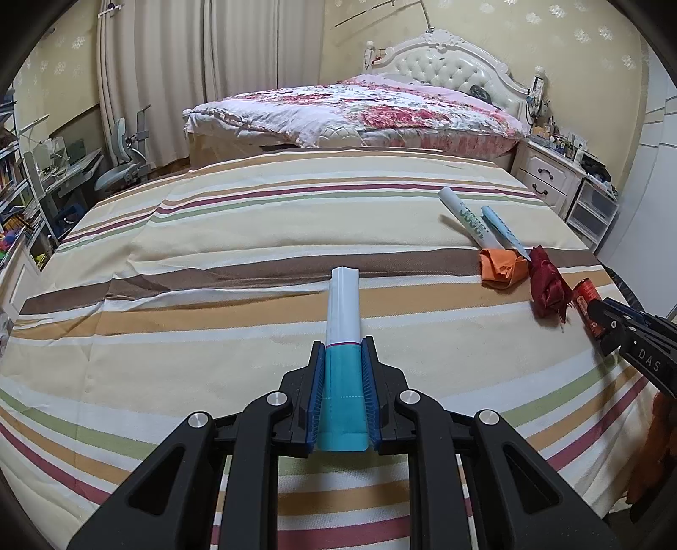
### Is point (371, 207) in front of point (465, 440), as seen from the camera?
Nope

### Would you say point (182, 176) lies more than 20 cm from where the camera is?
Yep

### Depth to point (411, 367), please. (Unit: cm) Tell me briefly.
Measured from the camera, point (411, 367) is 13.7 cm away.

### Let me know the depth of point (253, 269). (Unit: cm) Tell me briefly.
The z-distance from the camera to point (253, 269) is 18.5 cm.

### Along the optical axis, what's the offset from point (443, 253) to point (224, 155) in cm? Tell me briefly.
The range offset of point (224, 155) beyond point (443, 253) is 90.8 cm.

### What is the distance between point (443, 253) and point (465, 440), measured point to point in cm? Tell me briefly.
From point (443, 253) to point (465, 440) it is 16.5 cm.

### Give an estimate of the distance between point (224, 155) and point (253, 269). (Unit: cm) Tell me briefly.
Point (224, 155) and point (253, 269) sit about 124.8 cm from each other.

